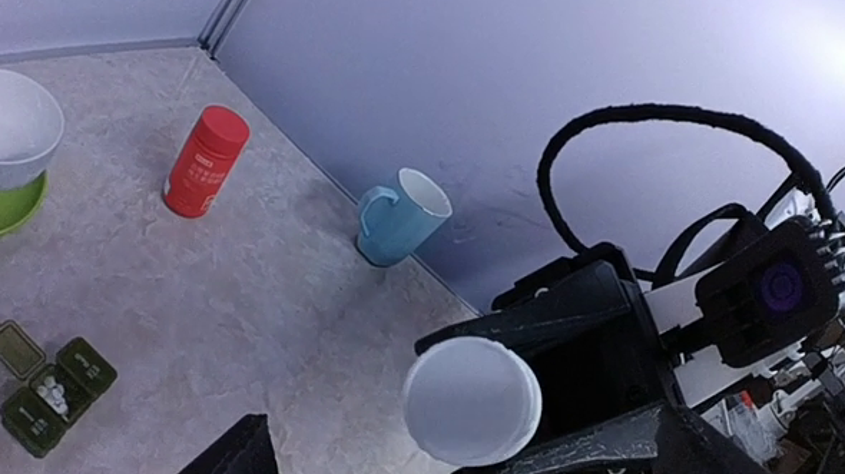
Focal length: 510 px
Q1. Where would you grab the green plate seen at (20, 204), its left or right side, to pull it out toward the nearest side edge of the image?
A1. left

Q2. Drag the white bowl seen at (30, 110) horizontally toward the nearest side edge of the frame. Which of its sides is at the front, right or left?
A2. left

